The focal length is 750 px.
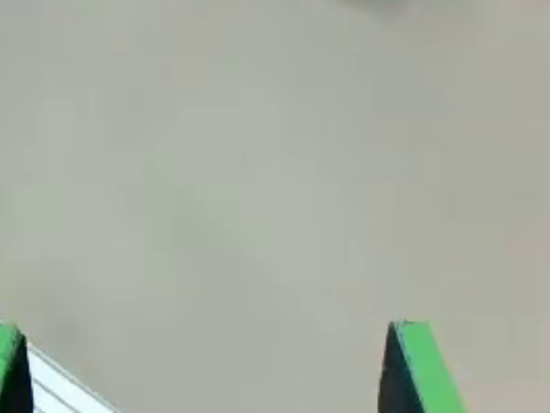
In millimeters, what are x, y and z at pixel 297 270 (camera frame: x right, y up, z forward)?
(12, -34, 400)

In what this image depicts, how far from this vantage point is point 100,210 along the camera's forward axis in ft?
1.412

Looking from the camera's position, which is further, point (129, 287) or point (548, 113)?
point (129, 287)

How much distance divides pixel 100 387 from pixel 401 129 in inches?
10.00

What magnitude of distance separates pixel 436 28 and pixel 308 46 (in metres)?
0.064

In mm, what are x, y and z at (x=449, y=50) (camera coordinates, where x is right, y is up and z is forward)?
(83, 72, 344)

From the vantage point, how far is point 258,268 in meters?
0.407

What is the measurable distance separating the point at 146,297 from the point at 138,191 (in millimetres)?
65

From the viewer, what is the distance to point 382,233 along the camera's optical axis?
0.379 metres

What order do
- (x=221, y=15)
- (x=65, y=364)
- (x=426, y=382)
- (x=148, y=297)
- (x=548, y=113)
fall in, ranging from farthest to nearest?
(x=65, y=364) → (x=148, y=297) → (x=221, y=15) → (x=548, y=113) → (x=426, y=382)

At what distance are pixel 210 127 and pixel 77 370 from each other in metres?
0.193

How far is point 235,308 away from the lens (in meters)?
0.419

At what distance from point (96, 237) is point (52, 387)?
0.988 feet

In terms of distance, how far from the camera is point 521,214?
35.3cm

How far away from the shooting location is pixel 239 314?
0.419 m

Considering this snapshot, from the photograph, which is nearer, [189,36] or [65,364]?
[189,36]

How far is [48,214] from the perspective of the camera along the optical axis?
44.4 centimetres

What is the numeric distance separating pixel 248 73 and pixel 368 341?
154mm

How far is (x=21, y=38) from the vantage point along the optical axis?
0.415 m

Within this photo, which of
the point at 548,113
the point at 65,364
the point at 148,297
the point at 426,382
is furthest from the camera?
the point at 65,364

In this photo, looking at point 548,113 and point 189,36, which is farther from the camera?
point 189,36

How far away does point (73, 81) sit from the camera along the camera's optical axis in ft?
1.351

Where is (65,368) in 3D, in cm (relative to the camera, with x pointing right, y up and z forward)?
(-13.5, -10.8, 47.4)
